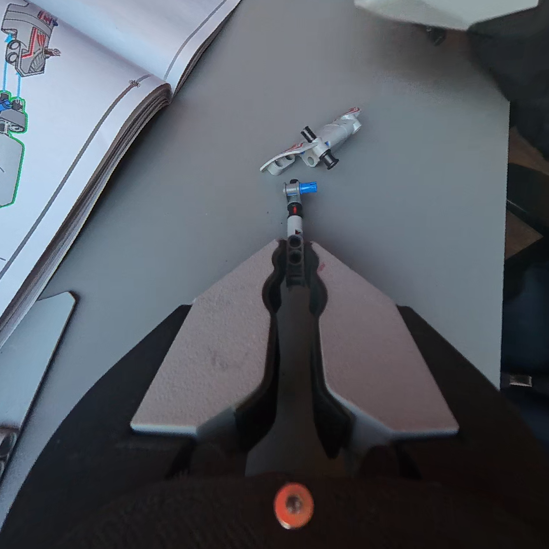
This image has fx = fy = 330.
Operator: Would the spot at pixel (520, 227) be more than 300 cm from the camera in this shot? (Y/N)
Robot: N
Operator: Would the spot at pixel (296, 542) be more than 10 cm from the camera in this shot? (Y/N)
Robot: N
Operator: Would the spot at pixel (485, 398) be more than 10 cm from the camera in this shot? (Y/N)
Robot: N
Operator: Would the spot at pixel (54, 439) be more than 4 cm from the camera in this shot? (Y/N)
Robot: Y
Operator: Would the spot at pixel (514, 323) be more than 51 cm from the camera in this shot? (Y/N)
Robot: N
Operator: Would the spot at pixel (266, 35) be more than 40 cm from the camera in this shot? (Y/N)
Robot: N
